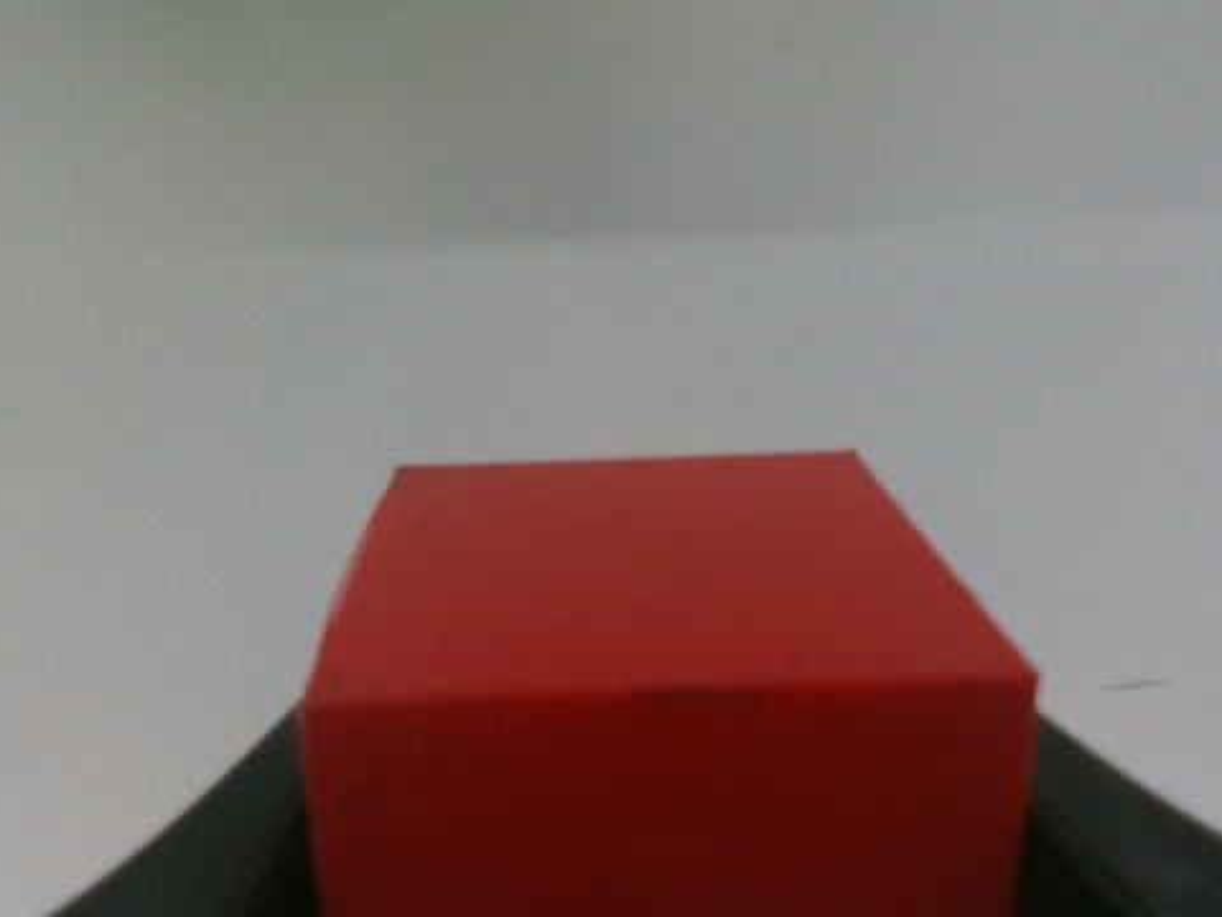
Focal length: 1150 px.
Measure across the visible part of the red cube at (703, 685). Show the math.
True span ≈ 5.7 cm
Edges: (311, 685), (1034, 685)
Span in the image = 1034 − 311 = 723 px
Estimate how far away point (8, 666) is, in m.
0.20
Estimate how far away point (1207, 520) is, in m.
0.20
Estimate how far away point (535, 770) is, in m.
0.07
